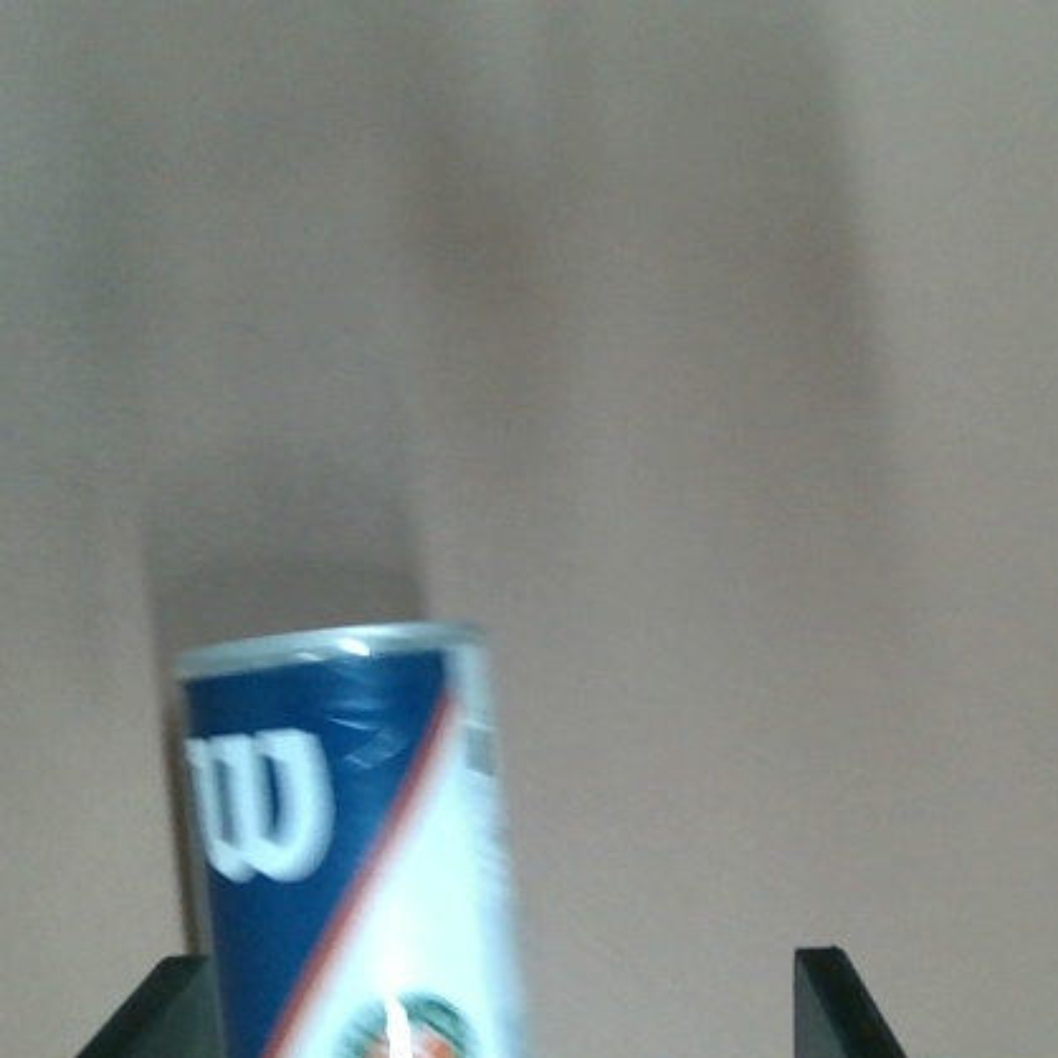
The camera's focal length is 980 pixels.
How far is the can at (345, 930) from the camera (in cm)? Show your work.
True span ≈ 6.7 cm
Edges: (213, 945), (510, 912)
Span in the image = √((510 − 213)² + (945 − 912)²) = 299 px
Depth = focal length × true span / span in the image = 980 × 6.7 / 299 = 22.0 cm
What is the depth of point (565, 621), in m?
0.281
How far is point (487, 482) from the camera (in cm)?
28.2
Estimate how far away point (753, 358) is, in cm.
29.6
